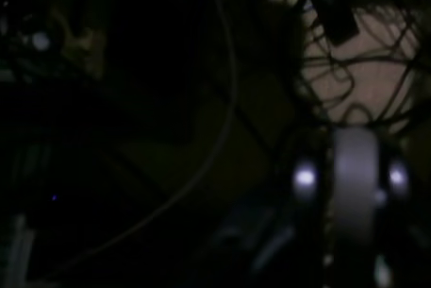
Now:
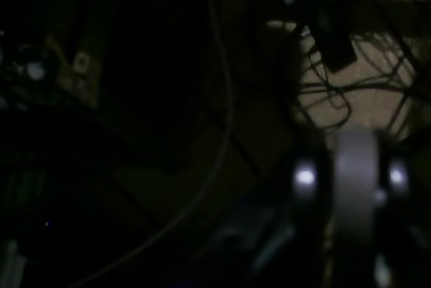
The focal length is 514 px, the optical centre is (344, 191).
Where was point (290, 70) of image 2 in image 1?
[293, 44]
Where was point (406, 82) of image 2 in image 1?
[408, 54]
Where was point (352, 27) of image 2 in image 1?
[354, 0]
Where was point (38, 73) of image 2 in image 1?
[43, 43]
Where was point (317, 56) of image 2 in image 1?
[320, 29]
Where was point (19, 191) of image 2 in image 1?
[25, 166]
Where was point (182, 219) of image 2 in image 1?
[188, 192]
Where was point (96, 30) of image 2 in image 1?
[99, 2]
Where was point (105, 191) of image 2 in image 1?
[110, 165]
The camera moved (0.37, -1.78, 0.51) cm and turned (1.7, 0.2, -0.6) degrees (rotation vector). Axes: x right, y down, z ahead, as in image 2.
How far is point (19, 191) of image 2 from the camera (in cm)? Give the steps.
Match in image 1: (25, 166)
Lens distortion: small
With the camera's turn undone = (25, 166) rotated by (-1.7, -0.2, 0.6) degrees = (23, 178)
Disparity in y = 178 - 191 = -13 px
Pixels from centre = 178 - 191 = -13 px
Depth = (focal length * move down - pixels from centre * move ahead) / disparity = (514 * (-1.78) - (-13) * 0.51) / (-13) = (-914.92 - (-6.63)) / (-13) = -908.29 / (-13) = 69.9 cm
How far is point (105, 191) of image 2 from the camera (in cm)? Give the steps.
Match in image 1: (110, 165)
Lens distortion: small
With the camera's turn undone = (110, 165) rotated by (-1.7, -0.2, 0.6) degrees = (108, 178)
Disparity in y = 178 - 191 = -13 px
Pixels from centre = 178 - 191 = -13 px
Depth = (focal length * move down - pixels from centre * move ahead) / disparity = (514 * (-1.78) - (-13) * 0.51) / (-13) = (-914.92 - (-6.63)) / (-13) = -908.29 / (-13) = 69.9 cm
